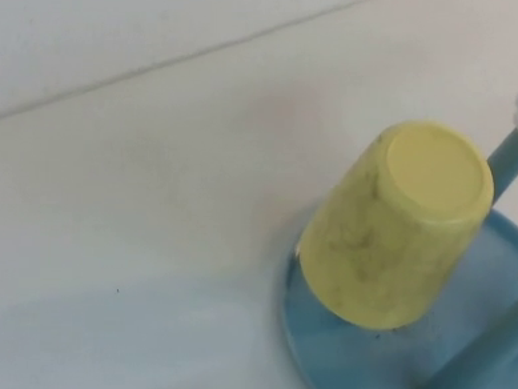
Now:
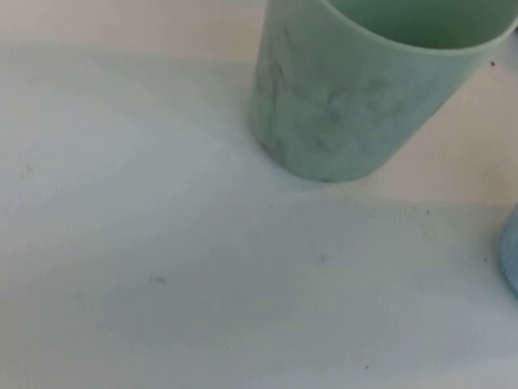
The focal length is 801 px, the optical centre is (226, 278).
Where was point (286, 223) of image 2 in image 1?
out of view
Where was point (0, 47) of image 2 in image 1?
out of view
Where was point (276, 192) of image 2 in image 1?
out of view
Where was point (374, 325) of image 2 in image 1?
out of view
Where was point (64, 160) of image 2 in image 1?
out of view
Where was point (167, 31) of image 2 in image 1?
out of view
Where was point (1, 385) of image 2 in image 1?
out of view
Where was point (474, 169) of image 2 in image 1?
out of view
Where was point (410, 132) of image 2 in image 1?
out of view
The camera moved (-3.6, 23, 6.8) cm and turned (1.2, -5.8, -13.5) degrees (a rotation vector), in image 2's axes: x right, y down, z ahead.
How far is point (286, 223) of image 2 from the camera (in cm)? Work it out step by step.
In image 1: out of view, so can't triangulate
Depth by eye ≈ 30.4 cm
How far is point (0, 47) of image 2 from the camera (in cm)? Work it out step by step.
In image 1: out of view, so can't triangulate
Depth by eye ≈ 32.1 cm
